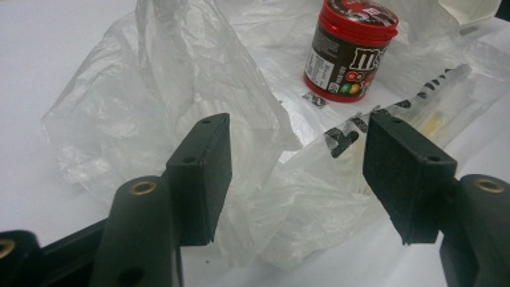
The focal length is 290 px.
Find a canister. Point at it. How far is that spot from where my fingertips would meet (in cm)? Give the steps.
Where the fingertips would meet: at (306, 148), depth ≈ 11.2 cm
Canister: at (347, 47), depth ≈ 23.1 cm
Forward = object depth − fingertip depth = 23.1 − 11.2 = 11.9 cm
Right of the fingertips ≈ 4.4 cm
Down from the fingertips ≈ -7.9 cm
Distance = √(forward² + right² + down²) = √(11.9² + 4.4² + (-7.9)²) = 14.9 cm
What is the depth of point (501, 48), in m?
0.45
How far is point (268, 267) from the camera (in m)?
0.15
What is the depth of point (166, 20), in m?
0.12
